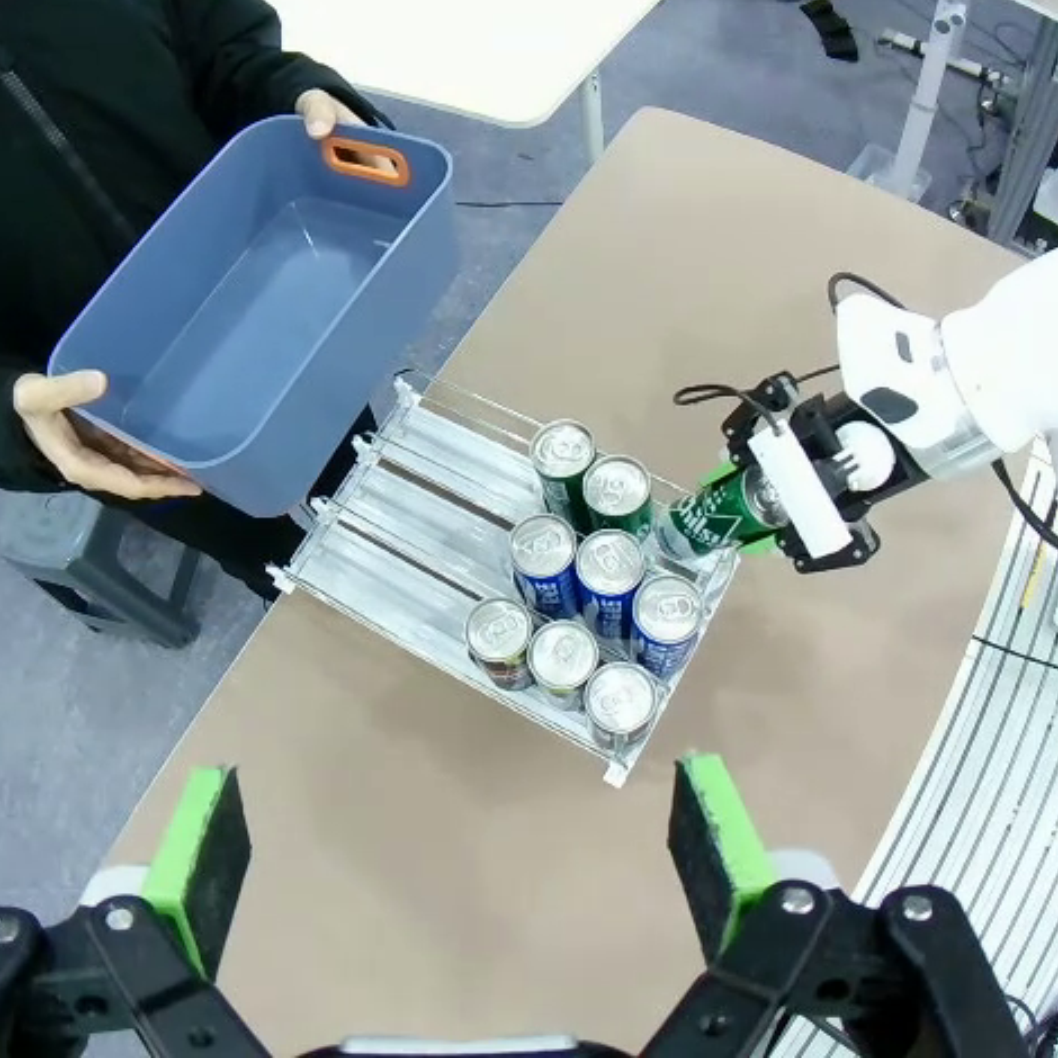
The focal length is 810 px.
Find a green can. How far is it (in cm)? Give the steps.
Pixel: (739, 507)
Endpoints: (710, 483), (740, 544)
Apparent size = √((740 - 710)² + (544 - 483)²) = 68 px
Physical size ≈ 5.0 cm
Depth = focal length × physical size / apparent size = 810 × 5.0 / 68 = 59.6 cm
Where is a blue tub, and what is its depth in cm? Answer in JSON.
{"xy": [255, 320], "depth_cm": 61.2}
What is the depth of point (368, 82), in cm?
107.5
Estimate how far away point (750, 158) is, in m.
0.89
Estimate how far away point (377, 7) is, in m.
1.16
